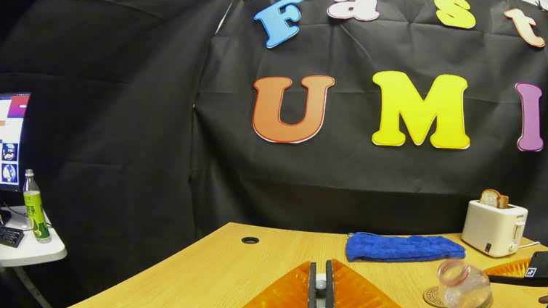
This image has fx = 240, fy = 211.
Tell me if the cream toaster at pixel (495,228) is farther away than point (151,60). Yes or no? -> No.
How far into the scene is the table at pixel (188,286), counting from the camera? -> 36.9 cm.
What's the straight distance from the round brown coaster at pixel (432,298) over to the cream toaster at pixel (495,228)? -> 31.3 cm.
